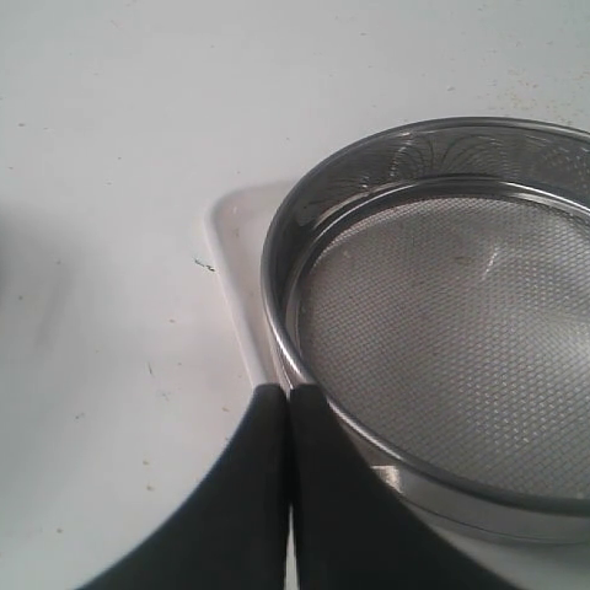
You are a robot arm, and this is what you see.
Is the gripper currently to the right of the sieve at (x=467, y=273), so that it must move left?
=> No.
How far into the scene is the sieve at (x=467, y=273), counting from the camera?
=> 31.6cm from the camera.
